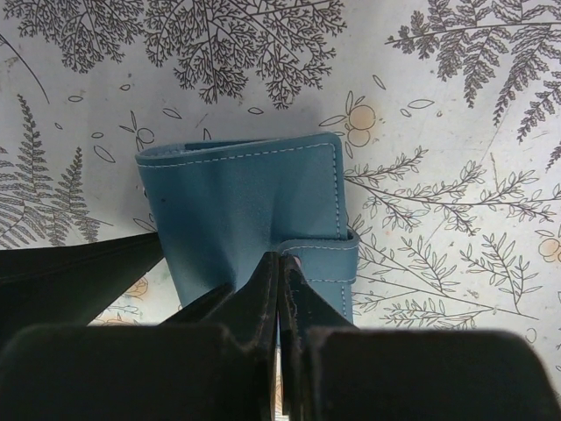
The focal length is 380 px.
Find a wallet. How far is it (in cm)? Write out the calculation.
Location: (245, 196)
Endpoints: (160, 240), (347, 225)
Span in pixels = √((347 - 160)² + (240 - 225)²) = 188 px
Physical span ≈ 7.7 cm
Depth = focal length × physical span / span in pixels = 380 × 7.7 / 188 = 15.6 cm
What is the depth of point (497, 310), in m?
0.187
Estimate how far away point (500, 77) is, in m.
0.136
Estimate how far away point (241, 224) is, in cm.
15.1
